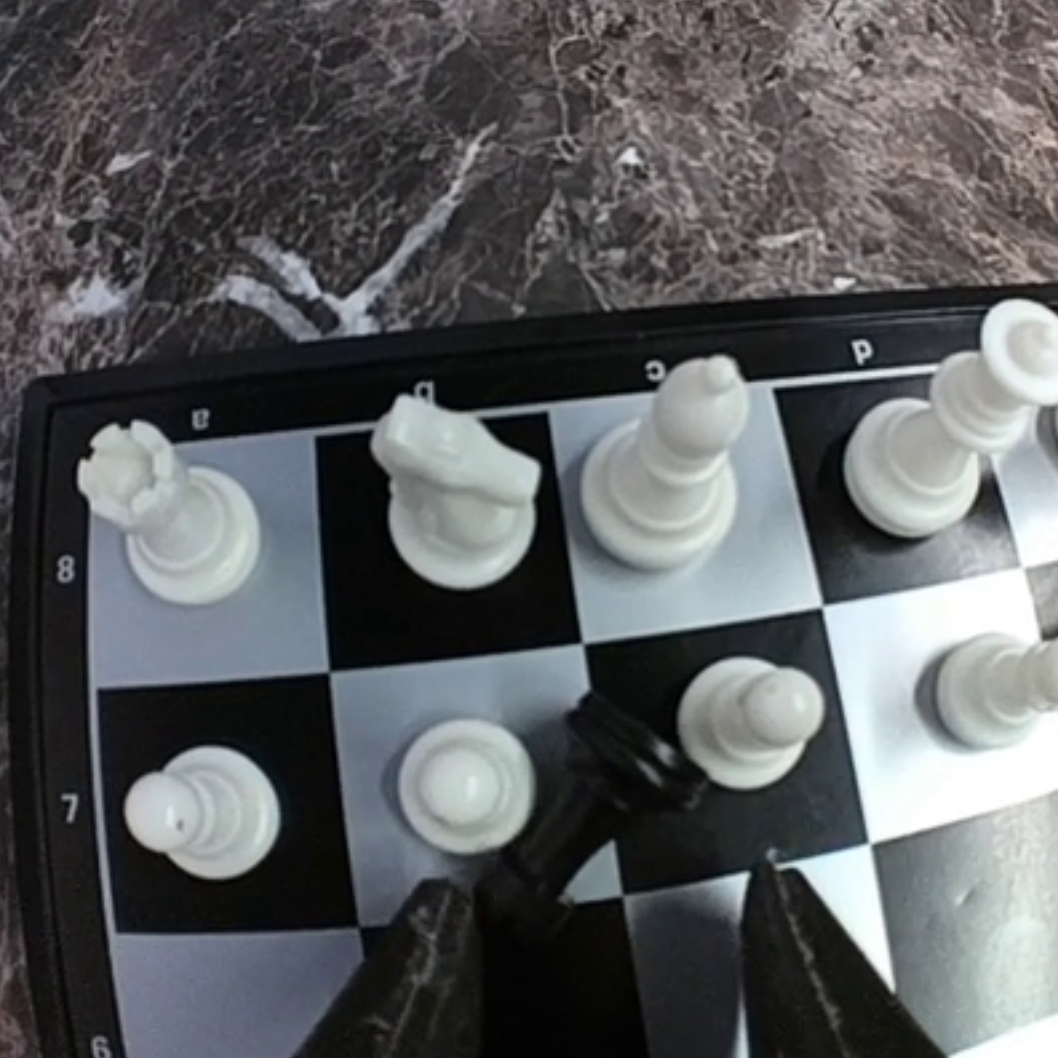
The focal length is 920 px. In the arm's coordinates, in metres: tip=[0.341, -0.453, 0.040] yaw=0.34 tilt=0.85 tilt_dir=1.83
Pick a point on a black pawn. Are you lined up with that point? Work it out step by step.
Black pawn: at (629, 773)
Going straight down, the gripper lands at: (609, 910)
Gap right in the image ≈ 0.000 m
Gap up in the image ≈ 0.016 m
Image right, in the arm's axes = (cos(yaw), sin(yaw)) = (cos(0.34), sin(0.34)) = (0.943, 0.333)
Image up, in the arm's axes = (-sin(yaw), cos(yaw)) = (-0.333, 0.943)
Move = gap right × image right + gap up × image up = 0.000 × (0.943, 0.333) + 0.016 × (-0.333, 0.943) = (-0.005, 0.015) m
Goal = tip + move = (0.341, -0.453) + (-0.005, 0.015) = (0.336, -0.438) m
Length of the move = √((-0.005)² + 0.015²) = 0.016 m
Lined up (within 0.02 m)? 0.016 < 0.02, so yes
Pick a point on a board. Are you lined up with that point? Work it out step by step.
Board: at (1056, 893)
Going straight down, the gripper lands at: (609, 910)
Gap right in the image ≈ 0.060 m
Gap up in the image ≈ -0.004 m
Image right, in the arm's axes = (cos(yaw), sin(yaw)) = (cos(0.34), sin(0.34)) = (0.943, 0.333)
Image up, in the arm's axes = (-sin(yaw), cos(yaw)) = (-0.333, 0.943)
Move = gap right × image right + gap up × image up = 0.060 × (0.943, 0.333) + (-0.004) × (-0.333, 0.943) = (0.058, 0.016) m
Goal = tip + move = (0.341, -0.453) + (0.058, 0.016) = (0.399, -0.437) m
Length of the move = √(0.058² + 0.016²) = 0.060 m
Lined up (within 0.02 m)? 0.060 ≥ 0.02, so no
